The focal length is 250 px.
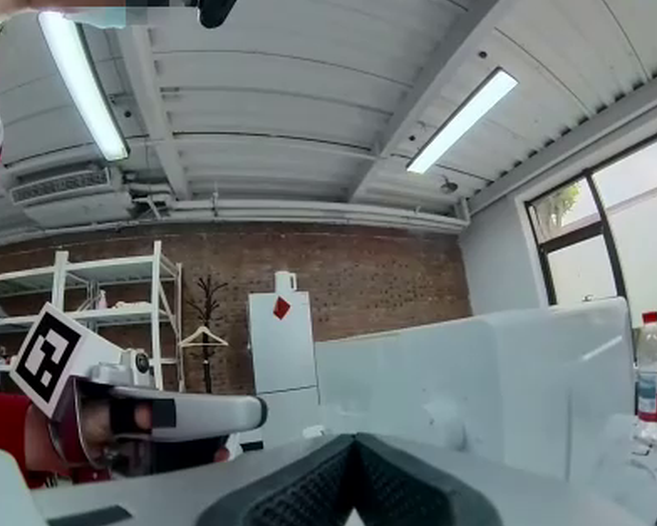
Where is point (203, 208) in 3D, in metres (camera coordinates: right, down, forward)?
(-1.278, -0.585, 2.533)

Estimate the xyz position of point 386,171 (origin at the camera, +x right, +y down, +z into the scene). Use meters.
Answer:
(0.634, -1.050, 2.815)

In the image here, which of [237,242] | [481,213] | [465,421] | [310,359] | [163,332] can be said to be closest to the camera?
[465,421]

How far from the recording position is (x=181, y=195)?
101.70 inches

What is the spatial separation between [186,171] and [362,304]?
7.941 ft

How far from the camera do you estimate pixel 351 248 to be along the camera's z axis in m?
3.149

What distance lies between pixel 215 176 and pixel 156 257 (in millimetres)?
1130

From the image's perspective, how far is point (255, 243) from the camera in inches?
113.18

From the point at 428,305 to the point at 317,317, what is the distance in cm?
150.7

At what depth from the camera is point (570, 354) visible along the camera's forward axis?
0.393 feet

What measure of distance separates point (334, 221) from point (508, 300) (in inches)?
95.86

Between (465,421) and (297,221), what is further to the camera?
(297,221)

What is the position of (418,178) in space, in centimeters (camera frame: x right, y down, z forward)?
(105.3, -104.8, 293.5)

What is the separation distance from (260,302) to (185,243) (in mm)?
1300

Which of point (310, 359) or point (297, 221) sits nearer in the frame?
point (310, 359)

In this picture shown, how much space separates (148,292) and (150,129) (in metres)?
1.553

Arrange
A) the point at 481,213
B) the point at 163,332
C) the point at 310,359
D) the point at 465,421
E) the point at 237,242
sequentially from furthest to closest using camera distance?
the point at 481,213 > the point at 237,242 > the point at 163,332 > the point at 310,359 > the point at 465,421

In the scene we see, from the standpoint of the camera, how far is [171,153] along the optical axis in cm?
206.2

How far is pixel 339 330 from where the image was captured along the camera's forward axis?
279.1cm

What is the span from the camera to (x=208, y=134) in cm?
210.2

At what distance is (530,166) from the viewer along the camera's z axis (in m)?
2.418

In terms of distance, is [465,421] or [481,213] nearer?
[465,421]

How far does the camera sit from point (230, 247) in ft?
9.144
